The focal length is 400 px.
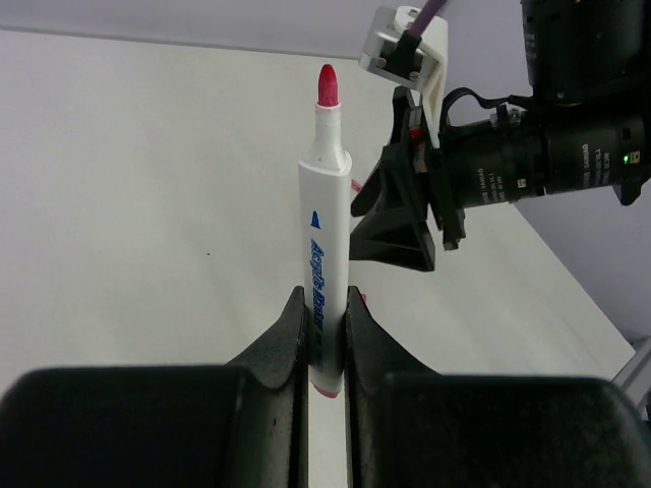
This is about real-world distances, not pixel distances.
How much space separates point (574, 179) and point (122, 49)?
57.2cm

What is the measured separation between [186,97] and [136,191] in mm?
186

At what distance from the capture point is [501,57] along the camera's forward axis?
2.449 ft

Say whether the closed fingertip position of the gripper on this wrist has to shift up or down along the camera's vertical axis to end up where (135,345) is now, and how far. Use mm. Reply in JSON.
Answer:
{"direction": "down", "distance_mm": 64}

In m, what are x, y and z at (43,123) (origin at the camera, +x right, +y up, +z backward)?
(-0.304, 0.129, -0.416)

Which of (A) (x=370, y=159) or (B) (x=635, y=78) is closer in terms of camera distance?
(B) (x=635, y=78)

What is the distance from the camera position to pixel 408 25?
21.2cm

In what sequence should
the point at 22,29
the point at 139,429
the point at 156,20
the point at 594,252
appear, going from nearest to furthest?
the point at 139,429 → the point at 22,29 → the point at 156,20 → the point at 594,252

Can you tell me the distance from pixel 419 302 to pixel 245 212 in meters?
0.233

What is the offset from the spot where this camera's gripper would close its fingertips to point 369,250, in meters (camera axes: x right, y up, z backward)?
(0.031, 0.015, -0.162)

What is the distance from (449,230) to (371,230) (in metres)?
0.054

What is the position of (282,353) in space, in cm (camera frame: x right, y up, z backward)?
(-1.1, -2.3, -8.6)

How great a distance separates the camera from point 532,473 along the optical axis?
2.9 centimetres

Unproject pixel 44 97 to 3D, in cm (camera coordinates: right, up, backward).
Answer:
(-31.7, 16.4, -43.6)

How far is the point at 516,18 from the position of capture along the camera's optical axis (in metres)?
0.712

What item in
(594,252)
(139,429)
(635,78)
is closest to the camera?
(139,429)

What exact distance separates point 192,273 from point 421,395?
0.379m

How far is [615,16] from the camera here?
7.37 inches

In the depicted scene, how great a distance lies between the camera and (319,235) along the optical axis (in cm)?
9.6

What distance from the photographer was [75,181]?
1.286ft

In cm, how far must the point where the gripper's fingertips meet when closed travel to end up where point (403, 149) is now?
12.6

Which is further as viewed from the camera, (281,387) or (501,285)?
(501,285)

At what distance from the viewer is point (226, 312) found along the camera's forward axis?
14.84 inches

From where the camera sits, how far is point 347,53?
2.682 feet

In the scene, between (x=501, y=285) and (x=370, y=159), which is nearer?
(x=501, y=285)

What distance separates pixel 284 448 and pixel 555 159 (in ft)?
0.754

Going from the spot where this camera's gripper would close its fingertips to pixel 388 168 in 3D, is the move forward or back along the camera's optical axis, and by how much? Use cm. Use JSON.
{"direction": "forward", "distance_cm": 9.0}
